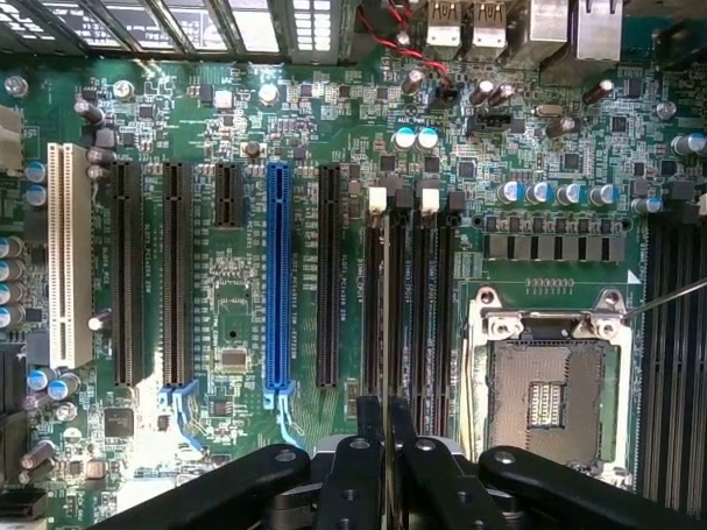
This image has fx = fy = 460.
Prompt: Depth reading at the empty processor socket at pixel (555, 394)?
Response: Roughly 19.9 centimeters.

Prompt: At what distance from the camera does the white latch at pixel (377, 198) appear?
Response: I'd say 17.5 centimeters.

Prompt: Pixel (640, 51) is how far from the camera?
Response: Maybe 19.5 centimeters.

